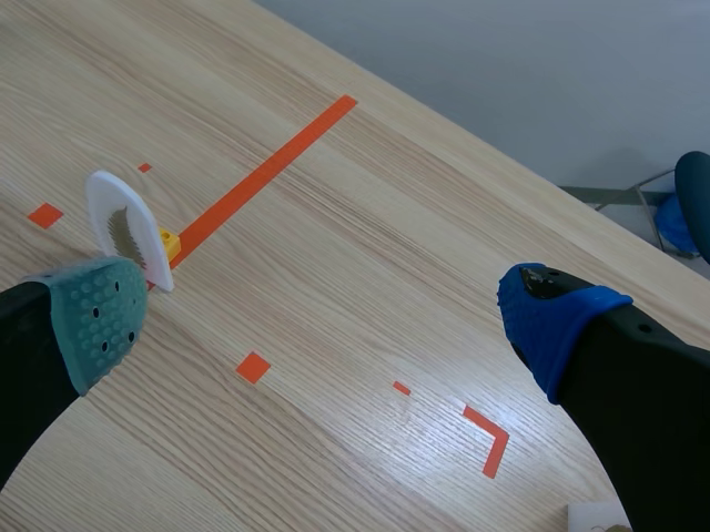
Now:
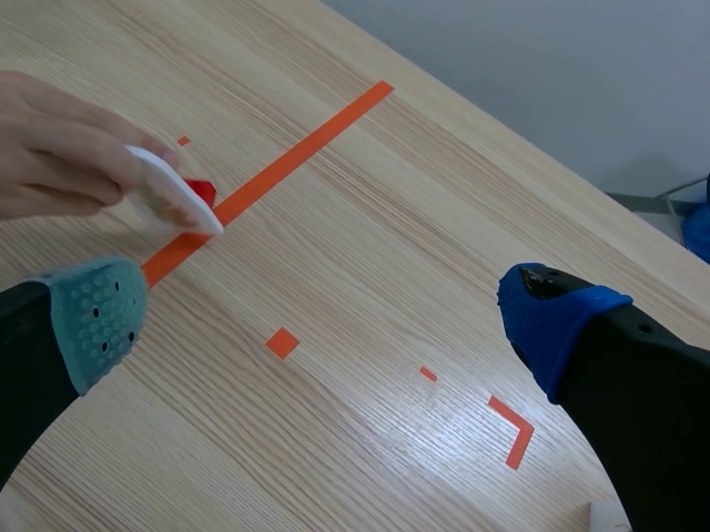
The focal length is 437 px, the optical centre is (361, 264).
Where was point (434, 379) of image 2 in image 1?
[408, 393]
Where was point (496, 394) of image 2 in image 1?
[470, 403]
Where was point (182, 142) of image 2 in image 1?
[143, 169]
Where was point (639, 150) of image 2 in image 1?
[609, 145]
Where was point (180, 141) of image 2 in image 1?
[141, 168]
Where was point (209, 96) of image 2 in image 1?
[170, 121]
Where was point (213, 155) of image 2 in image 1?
[176, 181]
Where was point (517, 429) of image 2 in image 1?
[492, 437]
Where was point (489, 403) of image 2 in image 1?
[464, 414]
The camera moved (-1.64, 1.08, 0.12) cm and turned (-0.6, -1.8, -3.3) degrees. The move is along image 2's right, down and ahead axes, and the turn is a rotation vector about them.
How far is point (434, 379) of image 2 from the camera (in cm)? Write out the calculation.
Match in image 1: (408, 393)
Lens distortion: small
Without the rotation = (408, 393) rotated by (0.6, 1.8, 3.3) degrees = (414, 391)
Shift in x = 414 − 434 = -20 px
Pixels from centre = 414 − 361 = 53 px
Depth = (focal length × move right − pixels from centre × move ahead) ÷ shift = (437 × (-1.64) − 53 × 0.12) ÷ (-20) = (-716.68 − 6.36) ÷ (-20) = -723.04 ÷ (-20) = 36.2 cm
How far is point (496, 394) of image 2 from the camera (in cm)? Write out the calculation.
Match in image 1: (470, 403)
Lens distortion: small
Without the rotation = (470, 403) rotated by (0.6, 1.8, 3.3) degrees = (476, 406)
Shift in x = 476 − 496 = -20 px
Pixels from centre = 476 − 361 = 115 px
Depth = (focal length × move right − pixels from centre × move ahead) ÷ shift = (437 × (-1.64) − 115 × 0.12) ÷ (-20) = (-716.68 − 13.8) ÷ (-20) = -730.48 ÷ (-20) = 36.5 cm
